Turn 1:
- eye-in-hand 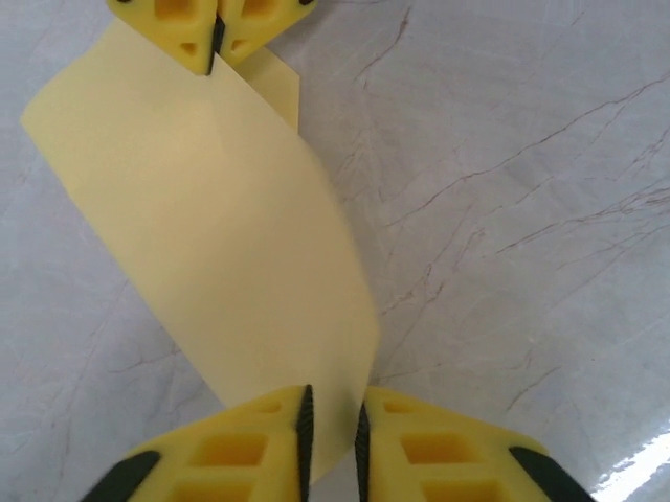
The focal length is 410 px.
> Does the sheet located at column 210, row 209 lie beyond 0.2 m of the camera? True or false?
false
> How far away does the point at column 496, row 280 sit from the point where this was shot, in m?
about 0.116 m
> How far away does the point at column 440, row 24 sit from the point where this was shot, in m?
about 0.131 m
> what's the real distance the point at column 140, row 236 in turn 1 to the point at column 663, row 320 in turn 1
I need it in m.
about 0.166 m
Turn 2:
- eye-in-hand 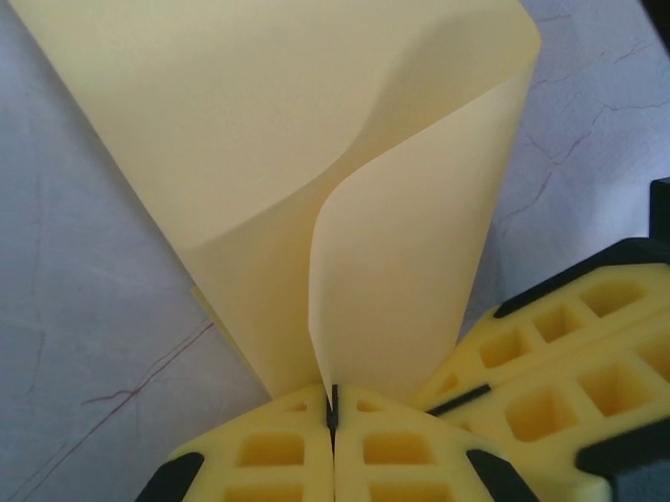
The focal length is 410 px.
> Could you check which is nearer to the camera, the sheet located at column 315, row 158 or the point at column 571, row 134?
the sheet located at column 315, row 158
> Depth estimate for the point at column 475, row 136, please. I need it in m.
about 0.107 m
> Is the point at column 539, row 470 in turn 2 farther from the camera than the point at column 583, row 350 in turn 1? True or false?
false
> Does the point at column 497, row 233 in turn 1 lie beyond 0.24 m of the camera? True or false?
false
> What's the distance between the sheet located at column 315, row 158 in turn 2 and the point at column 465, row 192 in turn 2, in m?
about 0.046 m
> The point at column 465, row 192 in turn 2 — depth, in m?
about 0.108 m
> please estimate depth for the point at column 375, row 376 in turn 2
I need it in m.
about 0.097 m
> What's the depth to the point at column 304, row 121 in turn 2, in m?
about 0.082 m
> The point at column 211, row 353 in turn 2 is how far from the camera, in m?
about 0.079 m
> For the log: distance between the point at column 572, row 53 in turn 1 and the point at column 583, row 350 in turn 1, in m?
about 0.084 m
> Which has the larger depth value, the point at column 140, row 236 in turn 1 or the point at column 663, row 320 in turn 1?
the point at column 140, row 236 in turn 1
